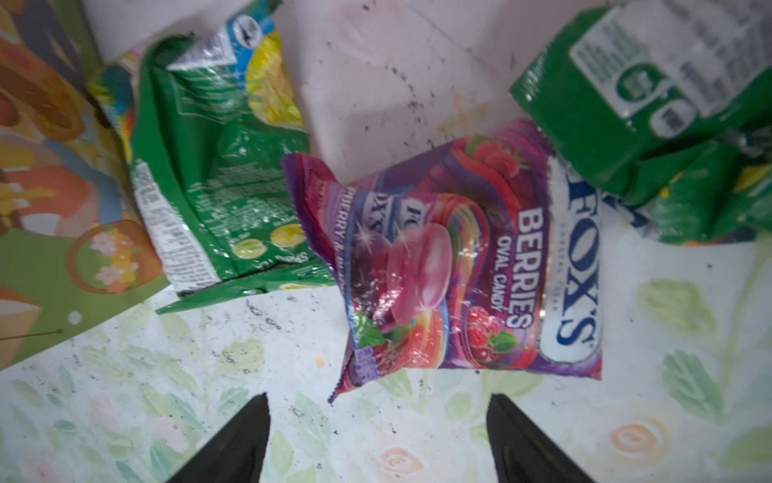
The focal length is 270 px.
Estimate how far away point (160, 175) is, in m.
0.13
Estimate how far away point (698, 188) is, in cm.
10.2
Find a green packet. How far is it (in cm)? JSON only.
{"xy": [215, 129], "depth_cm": 13.5}
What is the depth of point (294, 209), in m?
0.14
